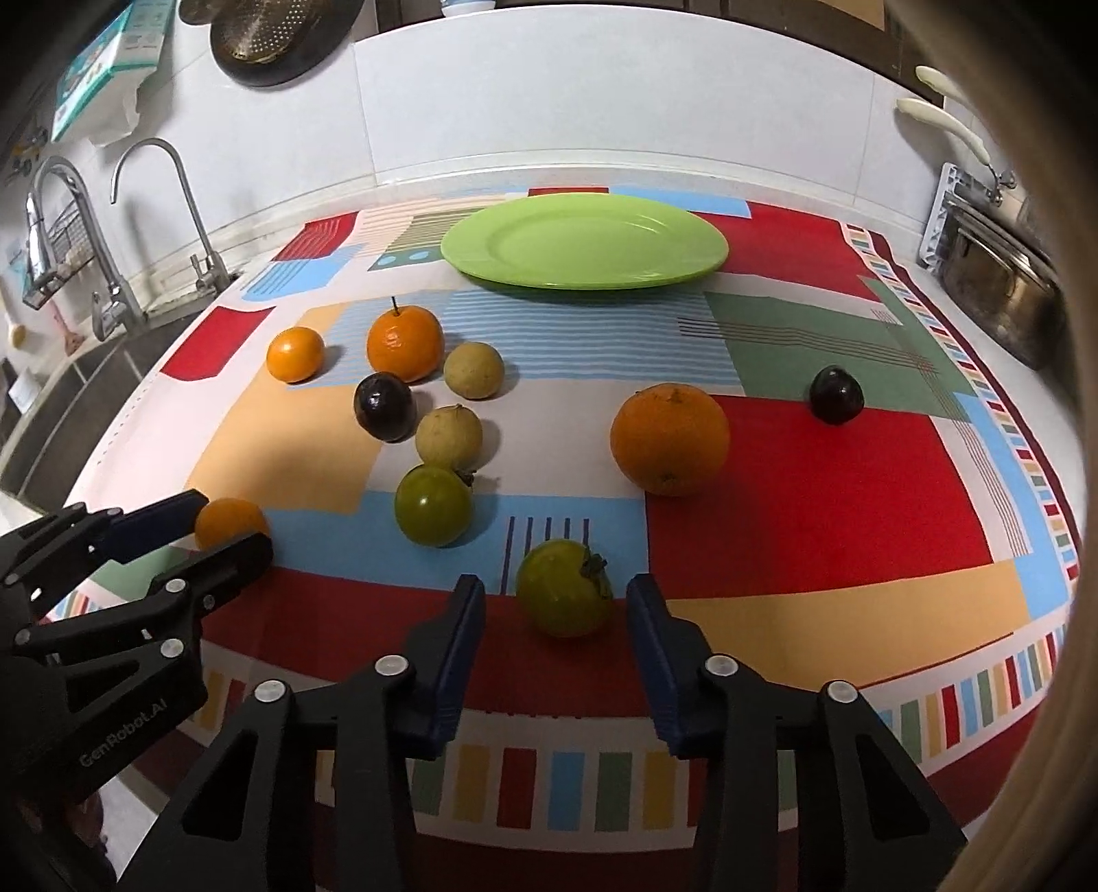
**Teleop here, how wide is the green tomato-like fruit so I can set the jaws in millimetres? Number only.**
27

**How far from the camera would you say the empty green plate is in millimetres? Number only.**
301

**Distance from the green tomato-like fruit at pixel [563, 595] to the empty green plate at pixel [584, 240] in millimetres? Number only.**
290

